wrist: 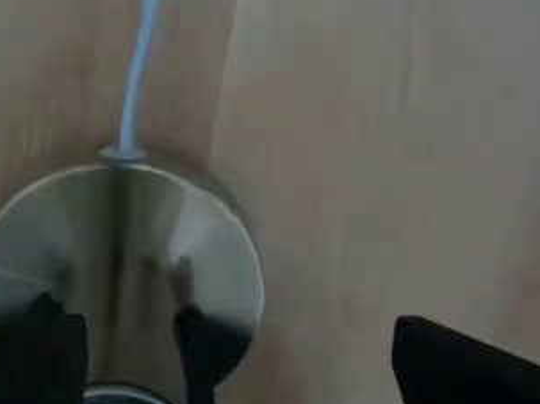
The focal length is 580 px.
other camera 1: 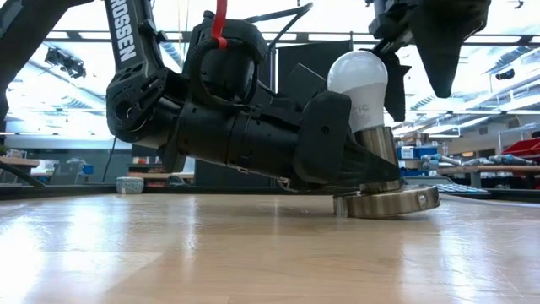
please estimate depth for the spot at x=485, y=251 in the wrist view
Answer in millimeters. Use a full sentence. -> Measured from the camera, the spot at x=485, y=251 in the wrist view is 239 mm away.
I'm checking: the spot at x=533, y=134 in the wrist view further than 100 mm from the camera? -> yes
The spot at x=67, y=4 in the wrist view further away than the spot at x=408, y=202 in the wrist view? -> no
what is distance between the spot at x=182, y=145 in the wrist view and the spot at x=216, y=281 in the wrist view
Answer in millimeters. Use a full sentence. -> A string stretched from the spot at x=182, y=145 in the wrist view to the spot at x=216, y=281 in the wrist view would measure 49 mm.
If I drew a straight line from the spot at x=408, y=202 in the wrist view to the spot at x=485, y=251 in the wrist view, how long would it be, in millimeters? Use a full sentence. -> The distance separating the spot at x=408, y=202 in the wrist view and the spot at x=485, y=251 in the wrist view is roughly 40 mm.
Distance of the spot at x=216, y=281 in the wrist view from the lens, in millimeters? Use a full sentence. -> The camera is separated from the spot at x=216, y=281 in the wrist view by 193 mm.
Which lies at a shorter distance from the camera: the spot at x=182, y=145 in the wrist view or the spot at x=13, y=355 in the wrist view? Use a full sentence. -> Depth-wise, of the spot at x=182, y=145 in the wrist view and the spot at x=13, y=355 in the wrist view, the nearer is the spot at x=13, y=355 in the wrist view.
